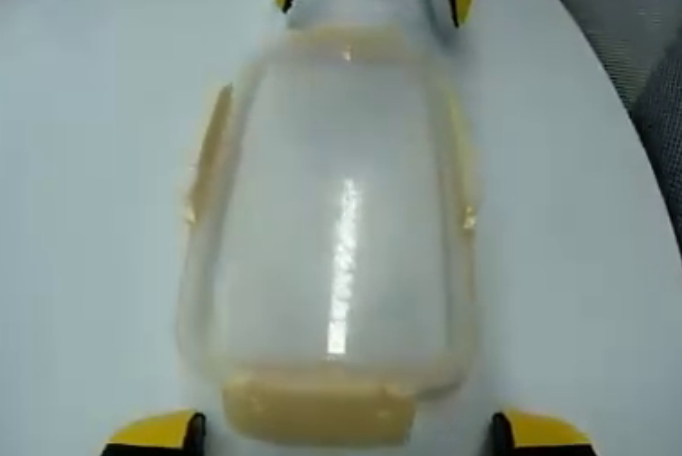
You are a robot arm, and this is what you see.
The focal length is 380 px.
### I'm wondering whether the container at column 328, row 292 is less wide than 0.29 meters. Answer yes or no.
Yes

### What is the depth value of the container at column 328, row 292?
It's roughly 0.142 meters from the lens.

